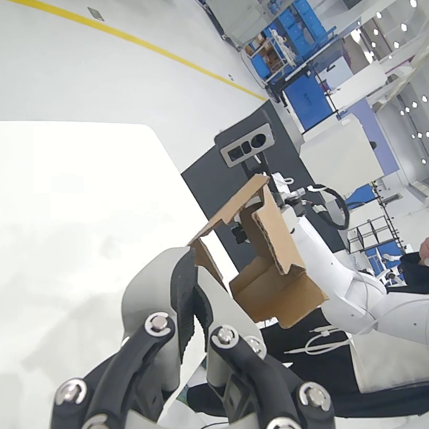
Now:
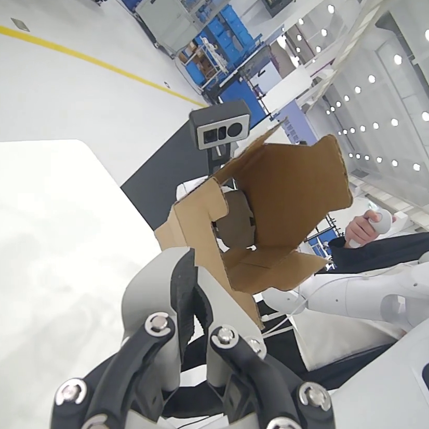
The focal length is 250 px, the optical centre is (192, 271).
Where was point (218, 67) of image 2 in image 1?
[285, 60]
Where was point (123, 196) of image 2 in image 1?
[182, 183]
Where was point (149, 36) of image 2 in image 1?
[217, 27]
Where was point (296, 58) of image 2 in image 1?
[370, 53]
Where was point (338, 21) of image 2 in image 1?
[421, 16]
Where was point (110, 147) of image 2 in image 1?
[169, 137]
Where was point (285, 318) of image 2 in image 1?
[343, 334]
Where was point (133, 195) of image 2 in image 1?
[192, 183]
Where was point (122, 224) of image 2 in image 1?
[181, 213]
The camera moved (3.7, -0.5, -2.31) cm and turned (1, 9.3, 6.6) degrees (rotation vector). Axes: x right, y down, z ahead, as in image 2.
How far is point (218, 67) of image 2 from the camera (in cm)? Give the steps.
Match in image 1: (285, 60)
Lens distortion: too large to triangulate
Depth ≈ 558.1 cm
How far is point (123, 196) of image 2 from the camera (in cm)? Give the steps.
Match in image 1: (182, 183)
Lens distortion: small
With the camera's turn undone = (182, 183) rotated by (-1, -9.3, -6.6) degrees = (131, 190)
Shift in x = 131 - 123 = 8 px, too small to triangulate
Depth ≈ 75.5 cm
